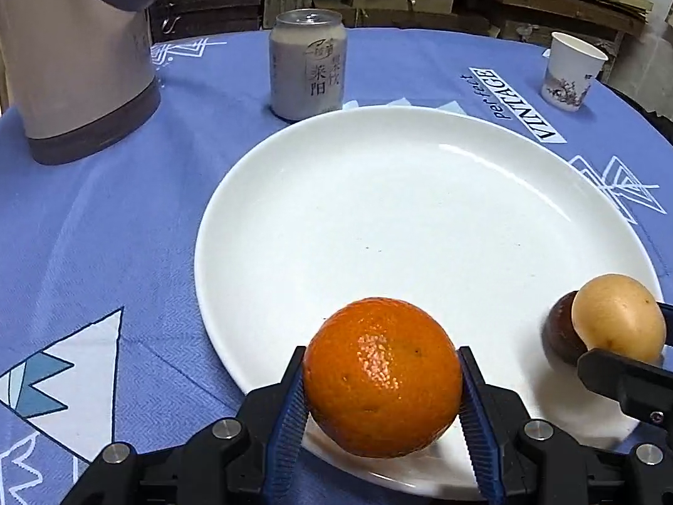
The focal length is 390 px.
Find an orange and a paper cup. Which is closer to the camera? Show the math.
Orange: at (380, 368), depth ≈ 9.3 cm
Paper cup: at (575, 62), depth ≈ 35.9 cm
Comparison: 9.3 < 35.9
Closer to the camera: orange
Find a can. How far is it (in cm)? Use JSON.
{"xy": [307, 39], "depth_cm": 25.3}
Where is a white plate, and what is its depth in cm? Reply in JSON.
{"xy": [446, 212], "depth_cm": 24.5}
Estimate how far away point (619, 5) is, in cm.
106.0
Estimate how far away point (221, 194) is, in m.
0.185
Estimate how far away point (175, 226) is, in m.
0.217
